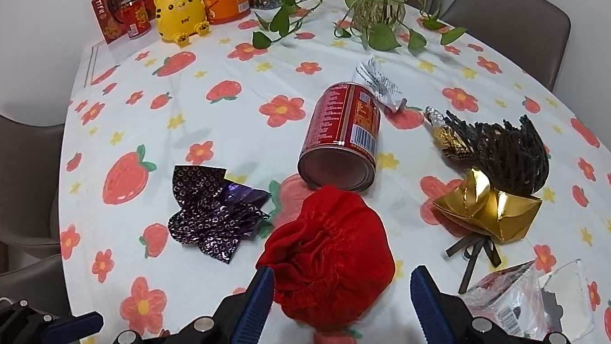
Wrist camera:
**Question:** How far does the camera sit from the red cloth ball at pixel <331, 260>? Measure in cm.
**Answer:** 15.4 centimeters

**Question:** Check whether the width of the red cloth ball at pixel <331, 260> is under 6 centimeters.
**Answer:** no

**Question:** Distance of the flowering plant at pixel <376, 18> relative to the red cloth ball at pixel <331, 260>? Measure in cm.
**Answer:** 42.0 centimeters

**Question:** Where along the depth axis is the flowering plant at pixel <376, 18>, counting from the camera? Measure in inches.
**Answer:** 15.4 inches

